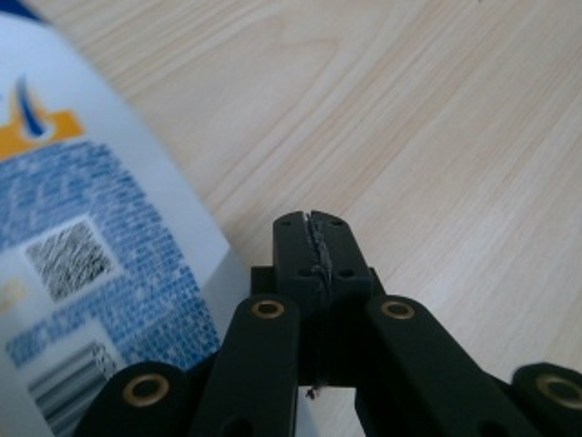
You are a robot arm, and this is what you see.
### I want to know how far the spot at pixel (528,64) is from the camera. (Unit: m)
0.179m

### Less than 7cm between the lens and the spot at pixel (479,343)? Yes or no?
no

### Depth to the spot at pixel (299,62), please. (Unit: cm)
15.0cm

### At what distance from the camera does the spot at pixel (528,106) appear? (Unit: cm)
17.1cm

